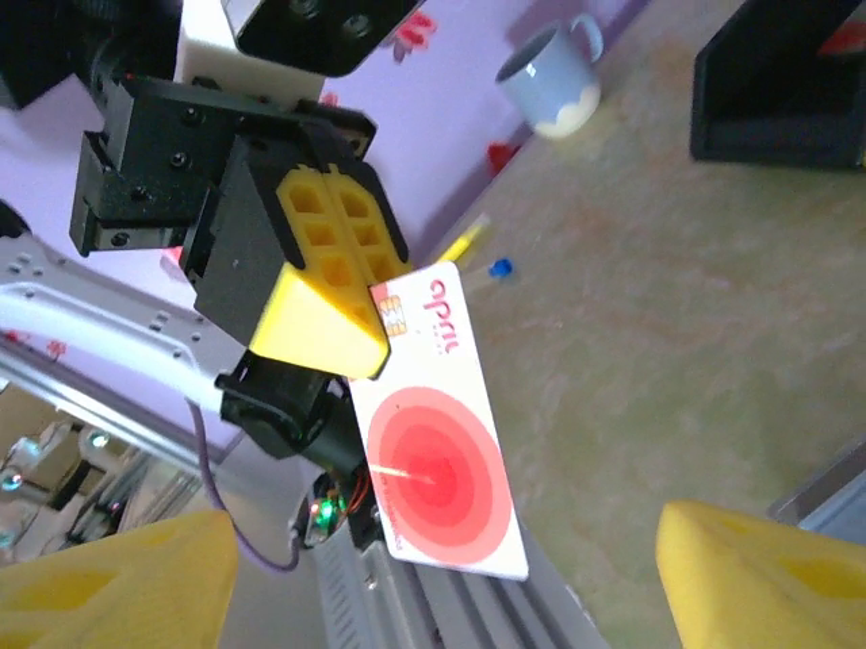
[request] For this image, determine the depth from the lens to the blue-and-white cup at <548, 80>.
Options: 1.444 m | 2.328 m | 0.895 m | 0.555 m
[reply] 0.555 m
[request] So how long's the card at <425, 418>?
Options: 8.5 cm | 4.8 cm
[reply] 8.5 cm
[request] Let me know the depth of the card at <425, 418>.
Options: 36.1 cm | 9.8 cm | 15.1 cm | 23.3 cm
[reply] 15.1 cm
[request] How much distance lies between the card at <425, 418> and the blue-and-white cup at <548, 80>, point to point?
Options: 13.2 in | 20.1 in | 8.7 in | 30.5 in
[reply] 20.1 in
